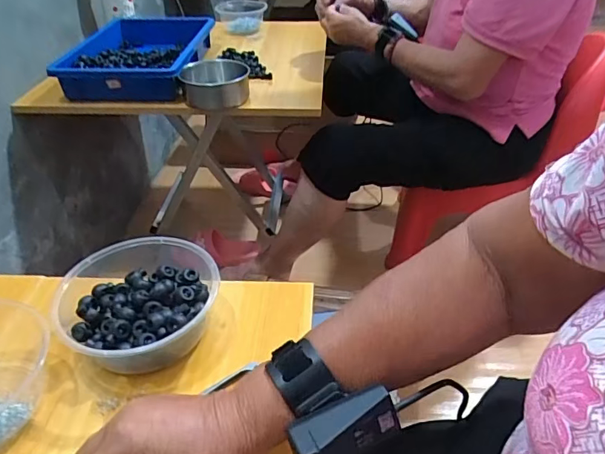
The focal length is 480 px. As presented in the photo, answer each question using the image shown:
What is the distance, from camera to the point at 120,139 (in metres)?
1.329

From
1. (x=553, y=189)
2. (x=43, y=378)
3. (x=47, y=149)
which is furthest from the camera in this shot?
(x=47, y=149)

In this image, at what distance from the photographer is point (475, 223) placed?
0.333 m

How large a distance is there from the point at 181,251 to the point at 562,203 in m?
1.109

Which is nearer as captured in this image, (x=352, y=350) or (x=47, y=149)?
(x=352, y=350)

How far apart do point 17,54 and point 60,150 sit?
21.8 centimetres

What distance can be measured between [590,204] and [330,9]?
880mm

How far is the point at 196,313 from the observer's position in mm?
414

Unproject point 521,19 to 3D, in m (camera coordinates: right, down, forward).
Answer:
(0.371, -0.350, 0.809)

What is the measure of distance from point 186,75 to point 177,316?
592mm

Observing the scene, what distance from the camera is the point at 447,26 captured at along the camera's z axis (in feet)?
3.113

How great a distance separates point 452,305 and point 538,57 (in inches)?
27.86

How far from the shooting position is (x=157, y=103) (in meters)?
0.893

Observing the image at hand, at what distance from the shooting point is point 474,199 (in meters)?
1.058

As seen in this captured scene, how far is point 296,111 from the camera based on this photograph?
2.914 feet

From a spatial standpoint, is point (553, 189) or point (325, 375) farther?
point (325, 375)

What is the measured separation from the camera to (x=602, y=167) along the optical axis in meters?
0.238

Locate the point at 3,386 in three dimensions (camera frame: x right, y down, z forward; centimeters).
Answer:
(-25.9, 13.8, 41.5)

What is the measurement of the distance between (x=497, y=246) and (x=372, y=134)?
681 mm

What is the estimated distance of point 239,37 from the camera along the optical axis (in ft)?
3.930

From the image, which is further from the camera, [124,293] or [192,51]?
[192,51]

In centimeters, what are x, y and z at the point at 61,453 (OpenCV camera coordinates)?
(-18.4, 17.3, 36.5)

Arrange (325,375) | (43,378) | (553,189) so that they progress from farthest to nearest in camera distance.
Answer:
(43,378) → (325,375) → (553,189)
